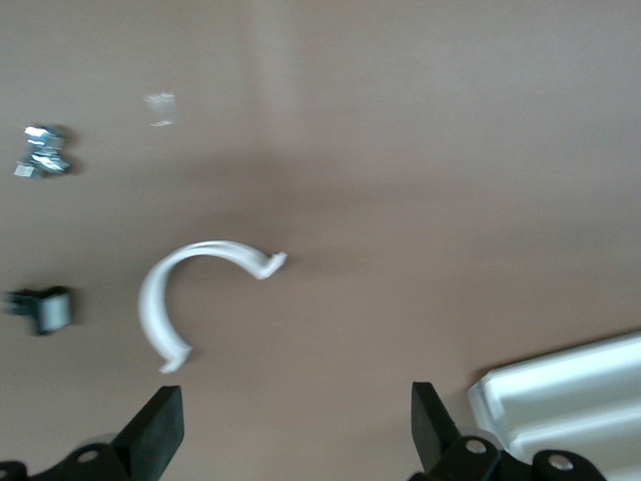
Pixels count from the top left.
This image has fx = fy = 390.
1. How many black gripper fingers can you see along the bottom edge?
Two fingers
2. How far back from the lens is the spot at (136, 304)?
~455mm
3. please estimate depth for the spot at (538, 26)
~350mm
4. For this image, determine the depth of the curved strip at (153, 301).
~438mm
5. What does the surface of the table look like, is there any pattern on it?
It looks plain and smooth, with soft, blurry reflections and shadows rather than a clear pattern.
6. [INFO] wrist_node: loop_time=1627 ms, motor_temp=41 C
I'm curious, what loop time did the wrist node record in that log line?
The wrist node recorded a loop time of 1627 ms.
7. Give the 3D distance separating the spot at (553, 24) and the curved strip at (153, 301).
~488mm
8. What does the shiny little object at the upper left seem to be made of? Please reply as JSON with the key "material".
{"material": "metal"}
